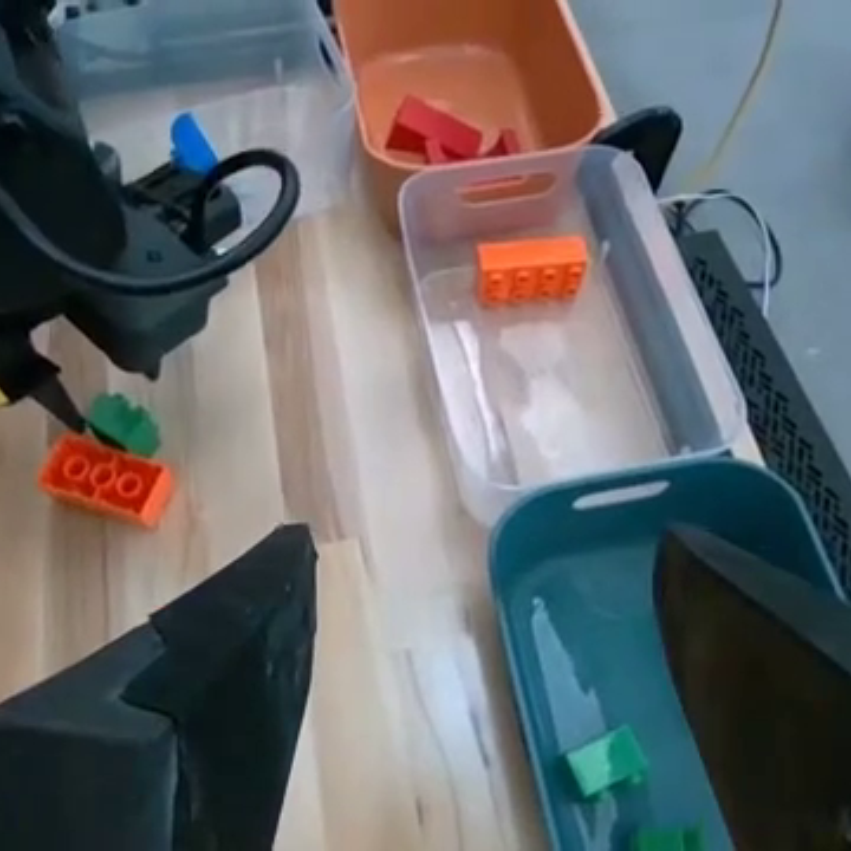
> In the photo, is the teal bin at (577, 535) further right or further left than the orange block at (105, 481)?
Right
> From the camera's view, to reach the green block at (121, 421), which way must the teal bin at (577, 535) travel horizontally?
Left
